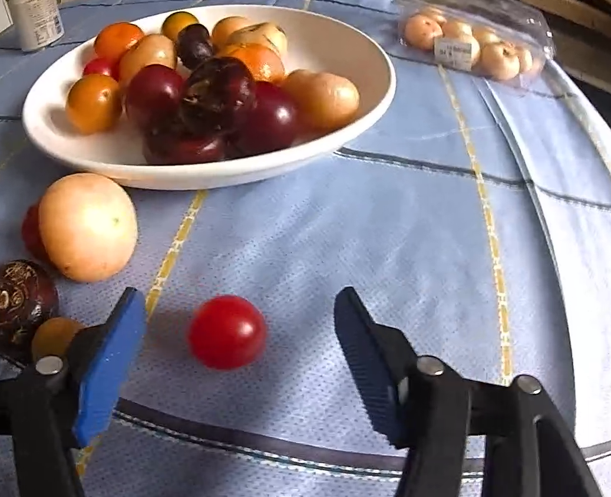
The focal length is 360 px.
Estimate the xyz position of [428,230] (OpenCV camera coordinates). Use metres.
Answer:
(0.064, -0.008, 0.181)

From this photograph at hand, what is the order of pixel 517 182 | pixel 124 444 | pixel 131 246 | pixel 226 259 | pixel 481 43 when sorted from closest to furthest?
pixel 124 444
pixel 131 246
pixel 226 259
pixel 517 182
pixel 481 43

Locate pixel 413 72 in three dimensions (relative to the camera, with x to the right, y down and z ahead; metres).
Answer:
(0.105, -0.155, 0.293)

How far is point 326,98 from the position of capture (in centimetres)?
18.0

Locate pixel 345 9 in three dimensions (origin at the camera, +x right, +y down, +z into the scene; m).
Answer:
(0.065, -0.303, 0.393)

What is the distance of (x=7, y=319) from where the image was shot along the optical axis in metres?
0.106

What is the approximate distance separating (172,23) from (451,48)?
26.5cm

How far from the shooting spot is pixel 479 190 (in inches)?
7.94

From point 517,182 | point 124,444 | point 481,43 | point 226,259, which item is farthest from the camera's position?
point 481,43

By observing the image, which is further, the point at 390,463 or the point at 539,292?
the point at 539,292

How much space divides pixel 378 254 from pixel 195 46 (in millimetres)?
182

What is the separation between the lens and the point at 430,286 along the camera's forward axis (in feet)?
0.527

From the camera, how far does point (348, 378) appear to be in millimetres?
134

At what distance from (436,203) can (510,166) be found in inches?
3.20

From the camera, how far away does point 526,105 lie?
0.281 m

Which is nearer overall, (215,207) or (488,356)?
(488,356)

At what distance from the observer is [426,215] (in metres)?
0.187

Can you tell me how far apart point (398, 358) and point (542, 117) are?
308 millimetres

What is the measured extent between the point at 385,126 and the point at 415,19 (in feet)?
0.625

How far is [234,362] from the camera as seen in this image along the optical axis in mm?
118

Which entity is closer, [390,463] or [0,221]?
[390,463]

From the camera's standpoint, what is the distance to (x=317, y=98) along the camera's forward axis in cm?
18.0

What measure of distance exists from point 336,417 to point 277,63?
0.191m
